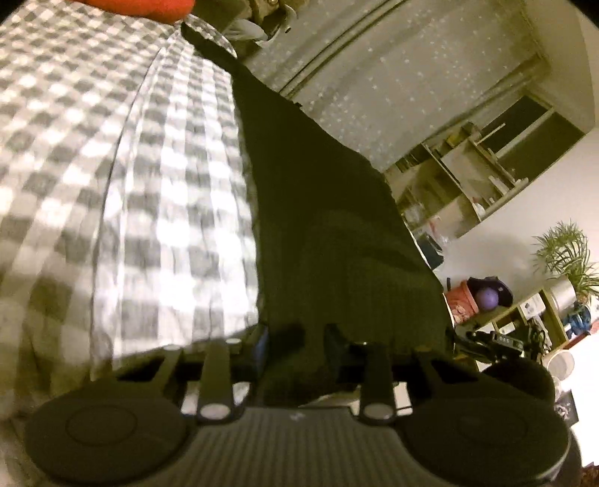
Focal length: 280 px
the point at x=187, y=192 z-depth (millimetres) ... 145
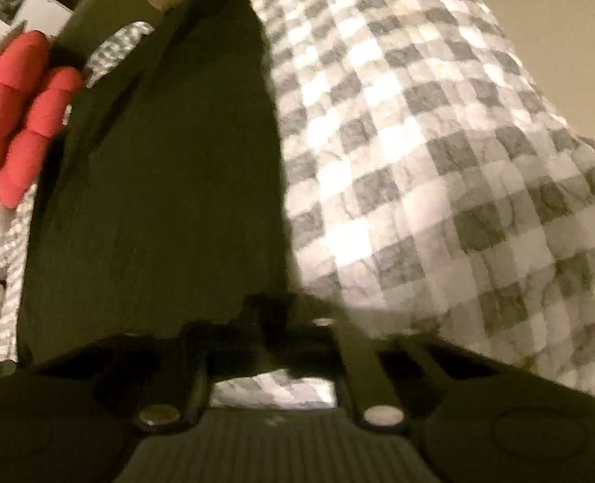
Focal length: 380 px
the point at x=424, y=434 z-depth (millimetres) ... 53
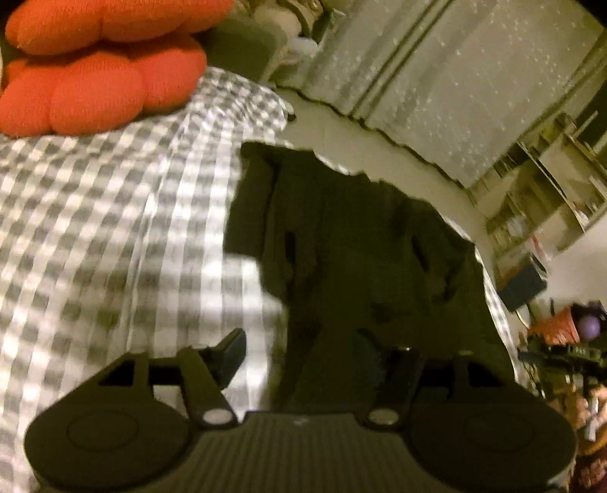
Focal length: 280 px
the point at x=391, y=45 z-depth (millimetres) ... 1215
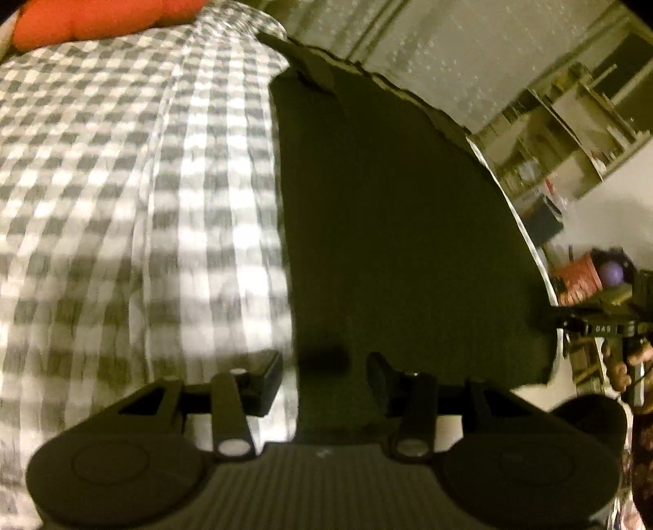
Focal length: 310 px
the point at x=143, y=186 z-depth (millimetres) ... 167
